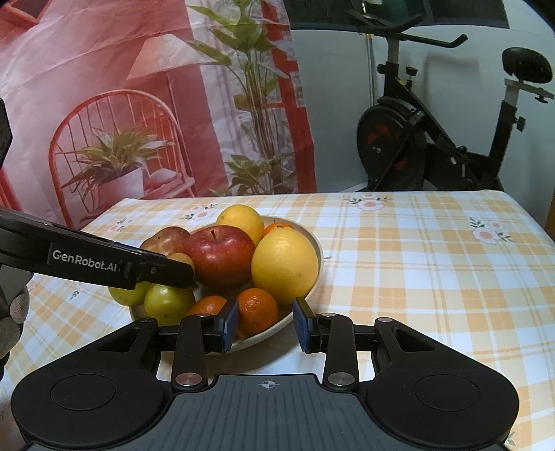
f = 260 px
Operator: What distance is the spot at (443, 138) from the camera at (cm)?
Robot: Somewhere near 67.5 cm.
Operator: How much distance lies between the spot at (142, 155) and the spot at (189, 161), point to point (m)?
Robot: About 0.152 m apart.
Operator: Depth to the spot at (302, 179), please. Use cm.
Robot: Roughly 102.3 cm from the viewpoint.
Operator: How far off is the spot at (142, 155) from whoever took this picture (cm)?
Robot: 66.2 cm, roughly.
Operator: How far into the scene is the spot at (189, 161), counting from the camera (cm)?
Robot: About 75.8 cm from the camera.
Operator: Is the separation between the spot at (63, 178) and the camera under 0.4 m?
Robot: no
